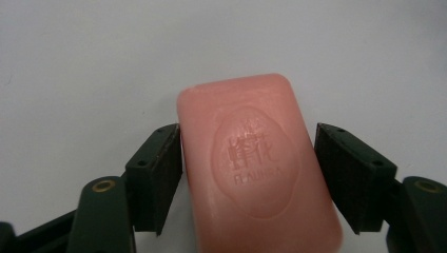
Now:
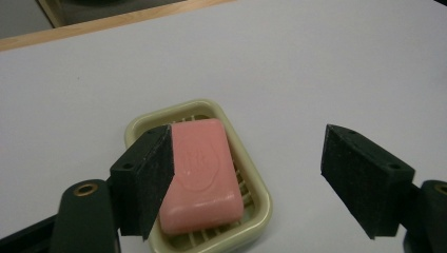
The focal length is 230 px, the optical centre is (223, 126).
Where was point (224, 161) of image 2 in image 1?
moved
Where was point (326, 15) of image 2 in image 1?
out of view
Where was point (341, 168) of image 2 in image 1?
on the gripper
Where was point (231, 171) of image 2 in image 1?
moved
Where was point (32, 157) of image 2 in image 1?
out of view
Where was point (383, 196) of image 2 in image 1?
on the gripper
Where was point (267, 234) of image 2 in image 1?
out of view
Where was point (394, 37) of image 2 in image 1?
out of view
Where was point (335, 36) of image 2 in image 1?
out of view
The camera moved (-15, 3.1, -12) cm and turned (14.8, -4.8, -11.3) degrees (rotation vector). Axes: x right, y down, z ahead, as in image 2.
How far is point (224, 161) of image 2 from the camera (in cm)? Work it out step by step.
In image 1: it moved, so can't triangulate
Estimated depth ≈ 16.1 cm
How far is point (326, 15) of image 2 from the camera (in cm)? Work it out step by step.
In image 1: out of view, so can't triangulate
Estimated depth ≈ 36.7 cm
